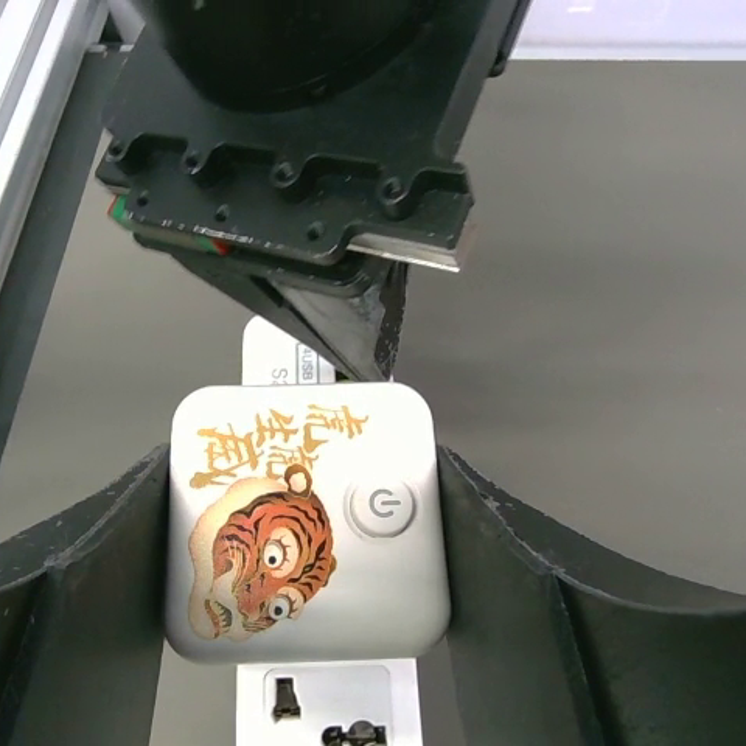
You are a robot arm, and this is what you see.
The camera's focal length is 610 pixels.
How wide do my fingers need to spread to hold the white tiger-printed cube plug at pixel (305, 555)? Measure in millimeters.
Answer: 54 mm
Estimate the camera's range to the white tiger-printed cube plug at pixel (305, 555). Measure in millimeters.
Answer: 119 mm
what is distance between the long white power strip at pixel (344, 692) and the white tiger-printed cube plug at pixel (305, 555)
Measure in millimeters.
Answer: 84 mm
